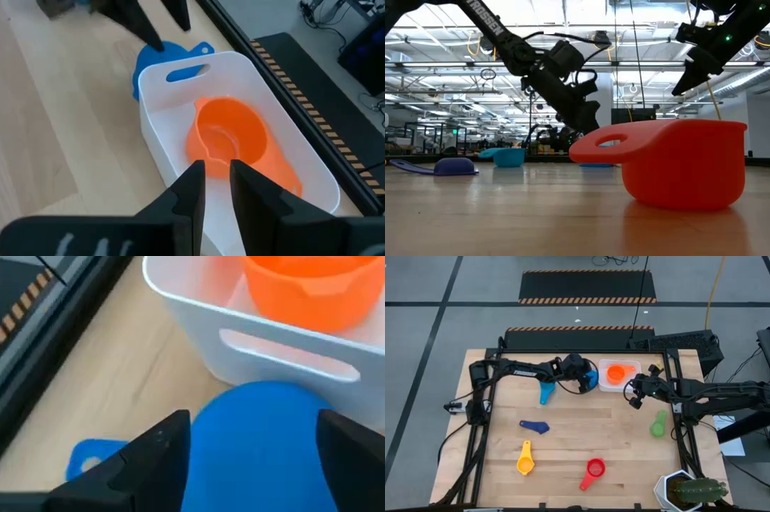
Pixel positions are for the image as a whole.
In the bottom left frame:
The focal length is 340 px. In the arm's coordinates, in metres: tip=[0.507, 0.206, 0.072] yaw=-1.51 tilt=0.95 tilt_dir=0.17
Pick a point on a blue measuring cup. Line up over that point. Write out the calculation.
Blue measuring cup: at (256, 457)
Going straight down, the gripper lands at: (258, 456)
Error right in the picture: about -0.001 m
Error up in the picture: about -0.001 m
Picture right, in the arm's axes = (cos(yaw), sin(yaw)) = (cos(-1.51), sin(-1.51)) = (0.061, -0.998)
Picture up, in the arm's axes = (-sin(yaw), cos(yaw)) = (0.998, 0.061)
Move = error right * picture right + error up * picture up = -0.001 * (0.061, -0.998) + (-0.001) * (0.998, 0.061) = (-0.001, 0.001) m
Goal = tip + move = (0.507, 0.206) + (-0.001, 0.001) = (0.506, 0.207) m
Distance to move = sqrt((-0.001)^2 + 0.001^2) = 0.001 m
Lined up already (within 0.02 m)? 0.001 < 0.02, so yes
